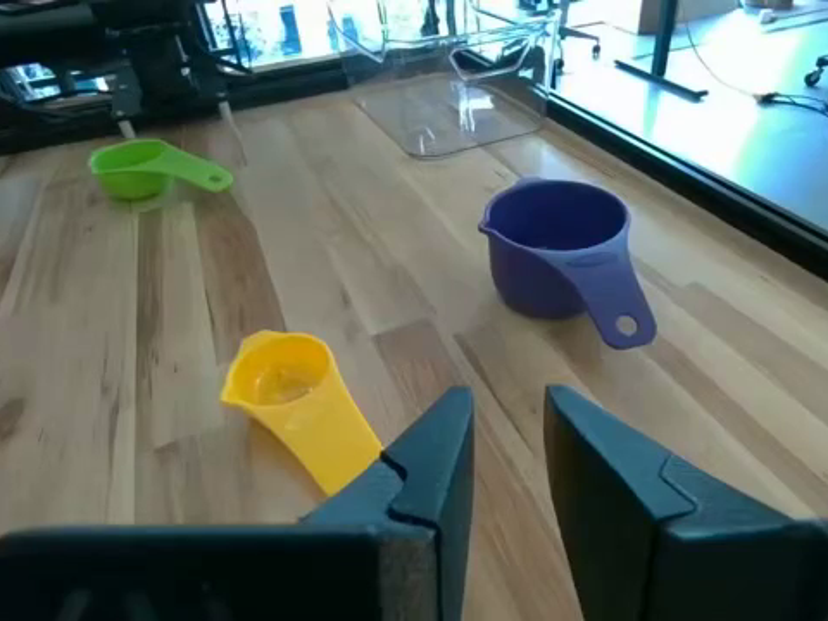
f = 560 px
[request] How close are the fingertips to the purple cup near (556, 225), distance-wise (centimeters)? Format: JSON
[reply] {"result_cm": 27.1}
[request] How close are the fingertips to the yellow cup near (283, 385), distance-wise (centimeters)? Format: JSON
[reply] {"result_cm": 21.7}
